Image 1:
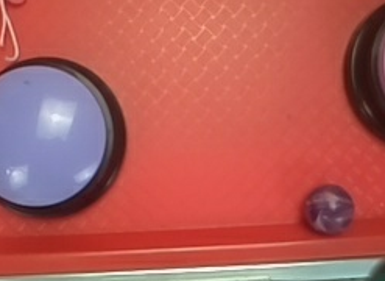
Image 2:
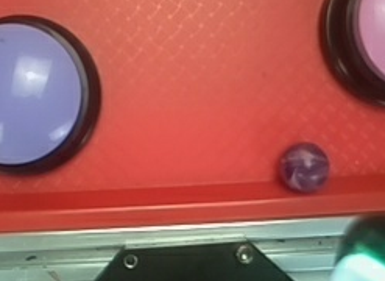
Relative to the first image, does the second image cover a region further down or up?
down
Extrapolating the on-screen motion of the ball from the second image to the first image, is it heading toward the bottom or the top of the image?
the bottom
